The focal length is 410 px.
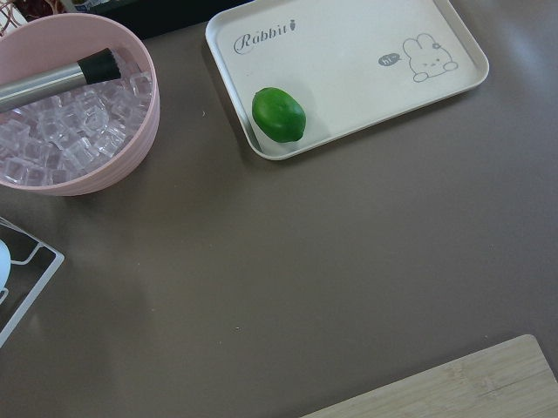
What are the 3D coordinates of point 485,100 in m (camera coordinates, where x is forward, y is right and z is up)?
(0.485, 0.246, 0.133)

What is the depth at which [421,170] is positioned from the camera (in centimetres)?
46.0

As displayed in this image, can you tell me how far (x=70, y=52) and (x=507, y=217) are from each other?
0.509 m

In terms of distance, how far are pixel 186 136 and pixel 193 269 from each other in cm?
16.2

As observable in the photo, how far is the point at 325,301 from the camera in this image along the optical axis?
0.418 metres

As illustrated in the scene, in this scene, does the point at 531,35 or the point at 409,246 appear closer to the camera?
the point at 409,246

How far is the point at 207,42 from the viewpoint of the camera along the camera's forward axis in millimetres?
525

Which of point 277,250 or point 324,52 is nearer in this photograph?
point 277,250

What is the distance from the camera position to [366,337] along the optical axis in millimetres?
406

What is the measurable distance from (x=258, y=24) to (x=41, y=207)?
34.9cm

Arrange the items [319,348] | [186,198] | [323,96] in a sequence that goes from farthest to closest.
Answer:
[323,96] → [186,198] → [319,348]

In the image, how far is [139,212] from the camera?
45.6 centimetres

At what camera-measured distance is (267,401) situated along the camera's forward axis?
1.281 ft

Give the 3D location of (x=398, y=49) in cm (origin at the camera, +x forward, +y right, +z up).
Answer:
(51.1, 14.9, 20.5)

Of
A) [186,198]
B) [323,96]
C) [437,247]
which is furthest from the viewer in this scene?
[323,96]

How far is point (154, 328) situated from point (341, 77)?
1.183 ft

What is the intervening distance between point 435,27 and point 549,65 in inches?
5.75

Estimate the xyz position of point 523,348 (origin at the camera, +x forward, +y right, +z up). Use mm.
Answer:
(384, 232, -131)

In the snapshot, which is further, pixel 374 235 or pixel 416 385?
pixel 374 235

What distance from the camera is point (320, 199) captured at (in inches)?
17.85

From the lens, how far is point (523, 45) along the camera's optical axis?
1.664ft

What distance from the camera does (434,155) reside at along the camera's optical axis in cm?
46.5

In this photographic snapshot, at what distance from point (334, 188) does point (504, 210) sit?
0.608 ft
